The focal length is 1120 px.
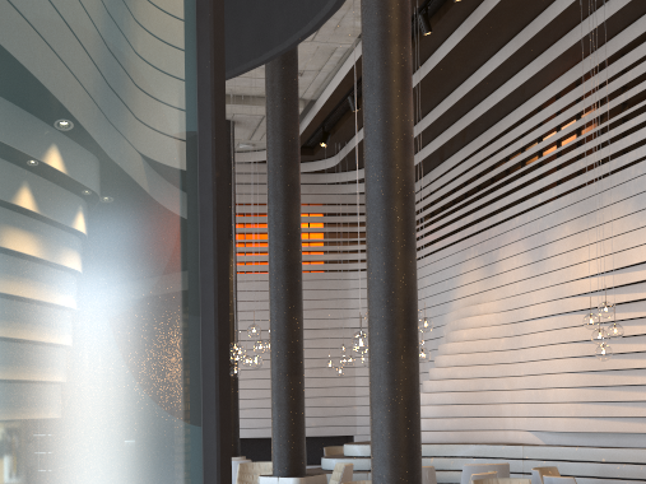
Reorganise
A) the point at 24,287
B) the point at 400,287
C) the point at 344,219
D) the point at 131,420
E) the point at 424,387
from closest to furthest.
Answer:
the point at 24,287, the point at 131,420, the point at 400,287, the point at 424,387, the point at 344,219

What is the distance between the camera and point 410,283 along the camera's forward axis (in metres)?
8.18

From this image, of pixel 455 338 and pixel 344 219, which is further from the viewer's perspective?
pixel 344 219

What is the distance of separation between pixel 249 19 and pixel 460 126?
1337cm

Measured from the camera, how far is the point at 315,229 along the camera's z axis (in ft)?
68.9

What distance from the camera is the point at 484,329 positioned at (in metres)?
15.5

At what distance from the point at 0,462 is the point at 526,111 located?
46.4ft

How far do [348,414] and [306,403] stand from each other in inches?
31.6

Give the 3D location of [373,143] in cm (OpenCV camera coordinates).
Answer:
(38, -72, 832)

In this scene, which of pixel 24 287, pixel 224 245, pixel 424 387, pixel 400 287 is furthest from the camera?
pixel 424 387

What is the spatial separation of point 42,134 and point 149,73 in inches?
6.9

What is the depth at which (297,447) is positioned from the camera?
12.2 meters

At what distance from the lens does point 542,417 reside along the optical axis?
1458 cm

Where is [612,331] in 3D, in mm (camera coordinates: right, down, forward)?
(2907, 897, 11099)

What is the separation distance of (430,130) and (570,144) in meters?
4.04

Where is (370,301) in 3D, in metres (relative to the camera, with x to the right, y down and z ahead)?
(0.35, 0.44, 8.22)

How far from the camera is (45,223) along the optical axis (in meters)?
1.19

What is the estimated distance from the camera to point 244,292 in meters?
20.8

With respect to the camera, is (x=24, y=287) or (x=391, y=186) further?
(x=391, y=186)

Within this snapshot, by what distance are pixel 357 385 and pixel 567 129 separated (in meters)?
8.35

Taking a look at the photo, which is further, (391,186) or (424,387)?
(424,387)

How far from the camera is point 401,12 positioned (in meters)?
8.45

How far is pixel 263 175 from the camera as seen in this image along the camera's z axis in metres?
21.0
